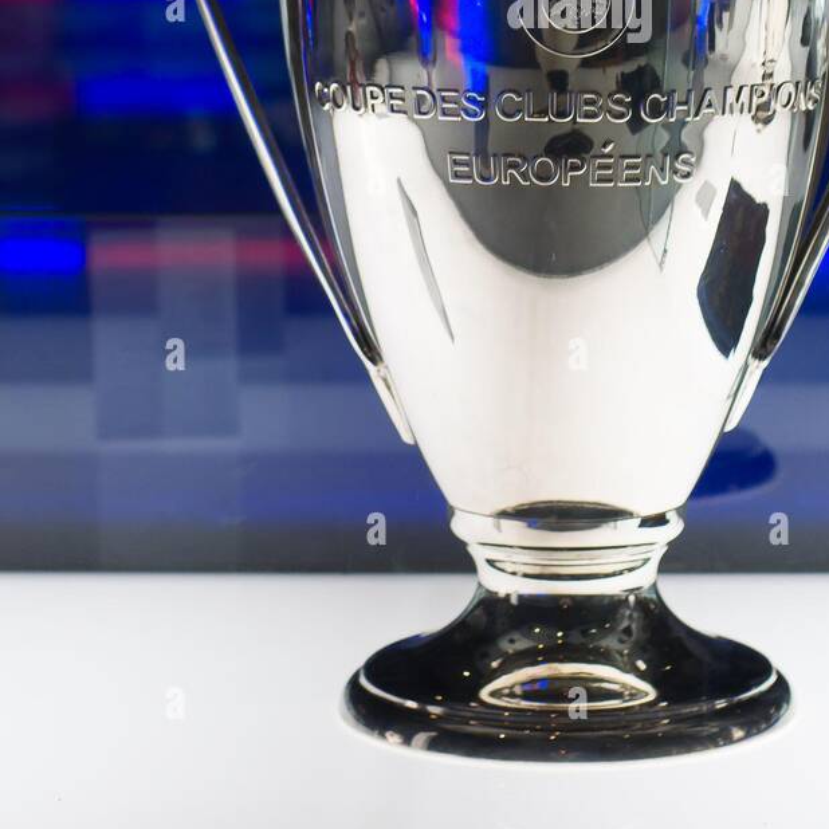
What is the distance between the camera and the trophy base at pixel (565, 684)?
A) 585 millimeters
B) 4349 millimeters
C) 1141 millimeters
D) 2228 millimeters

D

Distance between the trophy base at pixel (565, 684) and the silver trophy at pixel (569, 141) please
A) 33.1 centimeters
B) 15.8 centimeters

A

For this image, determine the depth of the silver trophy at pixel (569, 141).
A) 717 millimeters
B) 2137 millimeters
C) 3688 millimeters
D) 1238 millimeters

B

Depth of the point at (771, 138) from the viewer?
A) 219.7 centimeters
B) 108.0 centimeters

A

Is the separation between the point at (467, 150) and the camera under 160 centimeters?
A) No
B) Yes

A

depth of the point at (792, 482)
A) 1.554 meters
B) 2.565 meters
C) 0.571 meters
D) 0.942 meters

B

